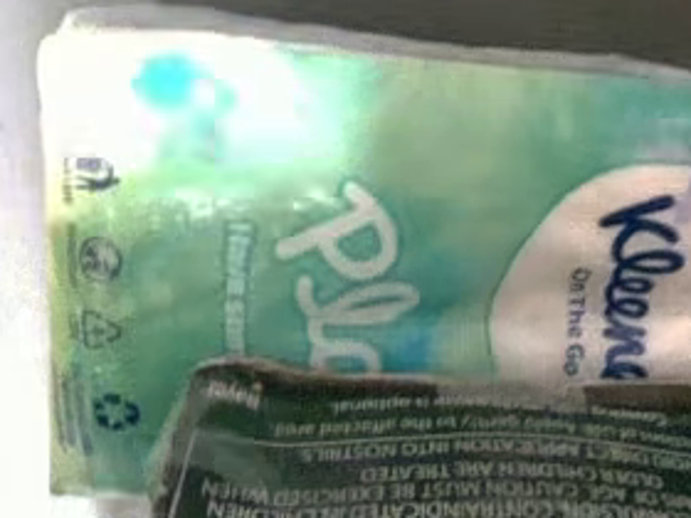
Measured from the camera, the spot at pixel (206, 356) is 8.8 centimeters away.
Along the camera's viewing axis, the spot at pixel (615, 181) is 8.1 centimeters out.
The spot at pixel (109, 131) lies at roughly 8.3 centimeters from the camera.
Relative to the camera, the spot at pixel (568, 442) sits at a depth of 7.5 centimeters.
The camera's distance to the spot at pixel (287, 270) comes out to 8.5 centimeters.
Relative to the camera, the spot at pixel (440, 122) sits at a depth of 8.1 centimeters.
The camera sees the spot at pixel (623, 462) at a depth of 7.3 centimeters.
